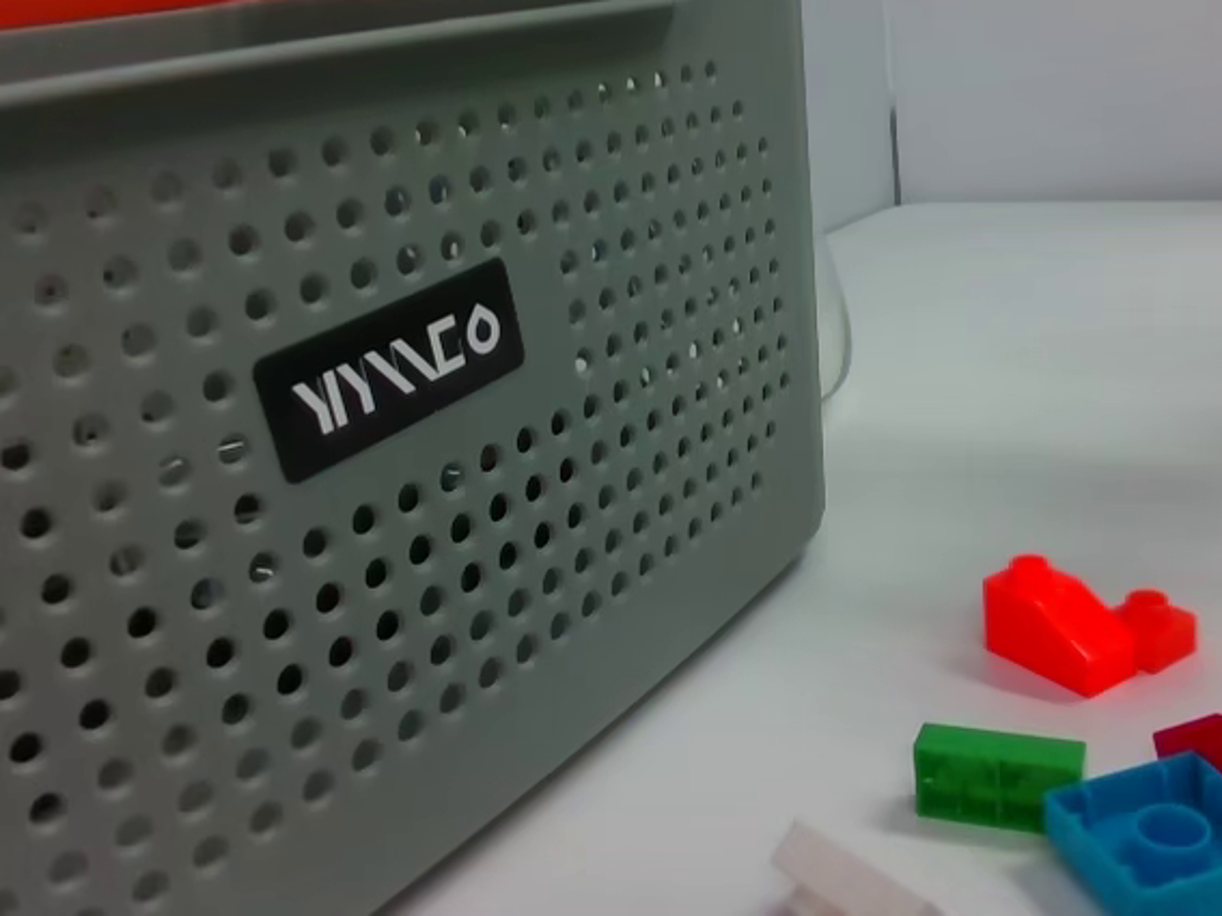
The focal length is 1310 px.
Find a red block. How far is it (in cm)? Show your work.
Pixel: (1046, 623)
Edges: (1038, 673), (1081, 582)
Size in the image = sqrt((1081 - 1038)^2 + (673 - 582)^2) = 101 px
Real size: about 2.3 cm
Depth = focal length * real size / size in the image = 1310 * 2.3 / 101 = 29.8 cm
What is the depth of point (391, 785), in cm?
23.7
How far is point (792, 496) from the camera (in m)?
0.353
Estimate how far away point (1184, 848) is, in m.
0.229
